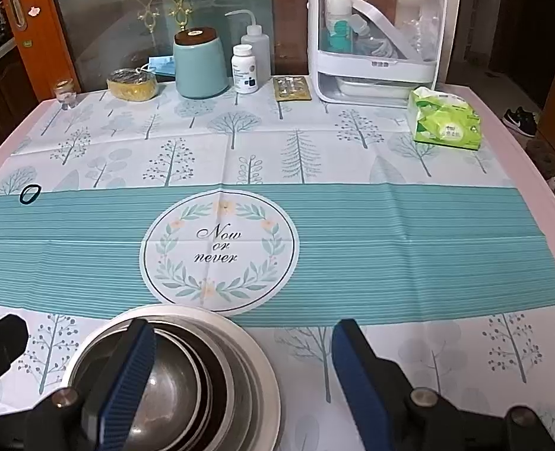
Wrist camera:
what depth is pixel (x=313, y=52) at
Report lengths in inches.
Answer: 24.5 inches
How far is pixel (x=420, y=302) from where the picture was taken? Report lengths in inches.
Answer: 15.4 inches
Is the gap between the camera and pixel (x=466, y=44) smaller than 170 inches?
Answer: yes
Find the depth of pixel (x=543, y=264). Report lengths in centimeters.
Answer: 42.0 centimeters
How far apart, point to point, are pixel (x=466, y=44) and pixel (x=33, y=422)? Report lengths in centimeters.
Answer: 358.7 centimeters
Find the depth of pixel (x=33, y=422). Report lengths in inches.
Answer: 2.4 inches
